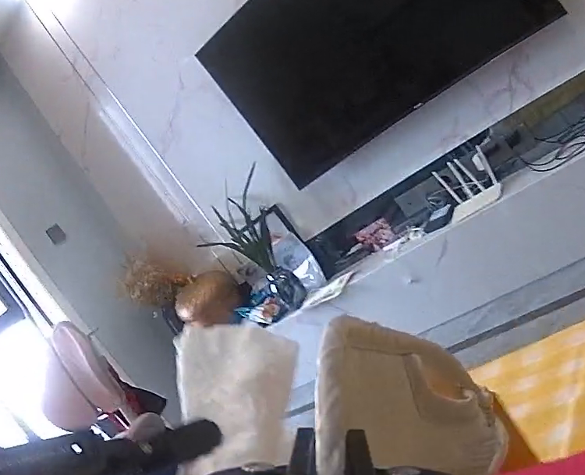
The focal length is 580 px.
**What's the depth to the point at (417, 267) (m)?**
1.90

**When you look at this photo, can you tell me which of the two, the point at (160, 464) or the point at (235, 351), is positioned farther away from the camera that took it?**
point at (235, 351)

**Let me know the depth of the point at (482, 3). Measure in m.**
1.58

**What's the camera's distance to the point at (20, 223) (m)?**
2.52

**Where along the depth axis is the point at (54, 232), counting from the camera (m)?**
2.61

